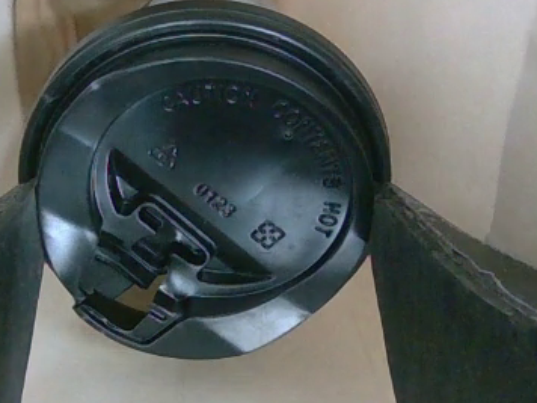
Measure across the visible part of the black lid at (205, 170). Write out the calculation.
Real size: about 8.4 cm
Endpoints: (119, 19), (294, 325)
Apparent size = sqrt((294 - 119)^2 + (325 - 19)^2) = 353 px
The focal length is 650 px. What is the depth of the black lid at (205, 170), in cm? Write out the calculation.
Distance = focal length * real size / apparent size = 650 * 8.4 / 353 = 15.5 cm
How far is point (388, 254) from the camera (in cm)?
13.1
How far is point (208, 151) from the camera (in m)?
0.143
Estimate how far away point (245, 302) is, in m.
0.158
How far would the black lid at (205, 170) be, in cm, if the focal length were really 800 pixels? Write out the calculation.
Distance = focal length * real size / apparent size = 800 * 8.4 / 353 = 19.0 cm
